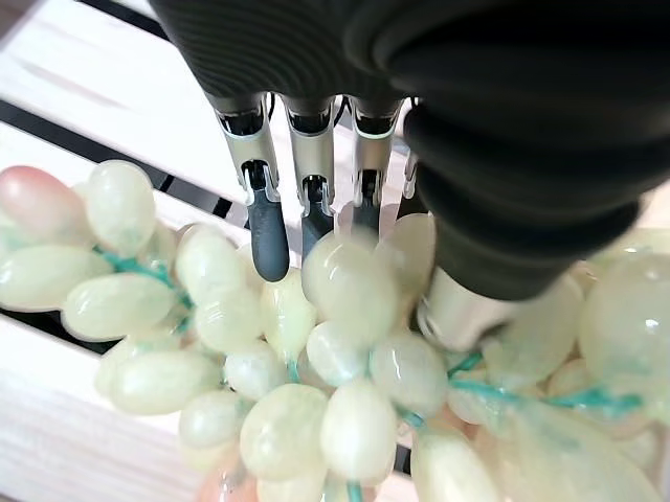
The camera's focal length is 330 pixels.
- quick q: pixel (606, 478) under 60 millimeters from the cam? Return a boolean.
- False
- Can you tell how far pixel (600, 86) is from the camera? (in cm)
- Close to 3.7 centimeters.
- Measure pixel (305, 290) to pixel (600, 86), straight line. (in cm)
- ~7.8 centimeters
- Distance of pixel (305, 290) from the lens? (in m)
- Approximately 0.098 meters.
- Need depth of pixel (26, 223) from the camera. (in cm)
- I'd say 10.0 centimeters.
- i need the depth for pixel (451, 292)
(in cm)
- Somewhere near 7.5 centimeters.
